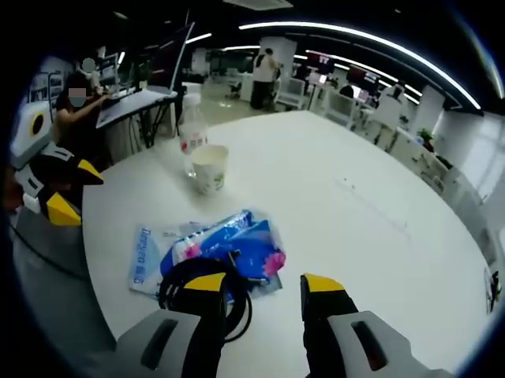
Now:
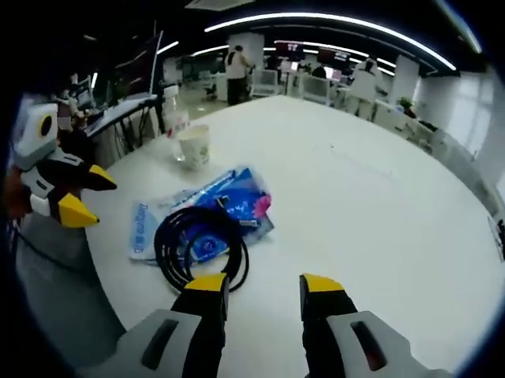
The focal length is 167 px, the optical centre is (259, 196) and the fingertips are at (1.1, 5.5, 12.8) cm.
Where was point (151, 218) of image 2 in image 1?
[153, 247]
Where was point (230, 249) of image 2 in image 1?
[235, 301]
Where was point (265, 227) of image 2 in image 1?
[274, 285]
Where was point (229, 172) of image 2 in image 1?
[243, 211]
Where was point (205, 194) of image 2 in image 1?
[215, 235]
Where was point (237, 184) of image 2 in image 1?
[252, 235]
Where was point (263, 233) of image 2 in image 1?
[271, 290]
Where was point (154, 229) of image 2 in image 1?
[156, 263]
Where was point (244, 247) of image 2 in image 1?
[249, 300]
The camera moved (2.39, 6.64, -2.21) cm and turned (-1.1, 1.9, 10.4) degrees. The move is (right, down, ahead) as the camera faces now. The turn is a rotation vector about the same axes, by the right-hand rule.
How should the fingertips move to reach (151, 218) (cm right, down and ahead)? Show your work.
In image 1: (153, 247)
Lens distortion: too large to triangulate
Depth ≈ 22.8 cm
Right of the camera ≈ -17.6 cm
Down from the camera ≈ 3.6 cm
From the fingertips = (right, down, depth) − fingertips = (-17.6, 3.6, 22.8) − (1.1, 5.5, 12.8) = (-18.7, -1.9, 10.0) cm
Would closing now pinch that exact spot? no
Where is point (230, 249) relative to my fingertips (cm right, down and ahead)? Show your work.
In image 1: (235, 301)
Lens distortion: too large to triangulate
Depth ≈ 20.2 cm
Right of the camera ≈ -3.7 cm
Down from the camera ≈ 6.7 cm
From the fingertips = (right, down, depth) − fingertips = (-3.7, 6.7, 20.2) − (1.1, 5.5, 12.8) = (-4.8, 1.2, 7.4) cm
Would closing now pinch that exact spot? no
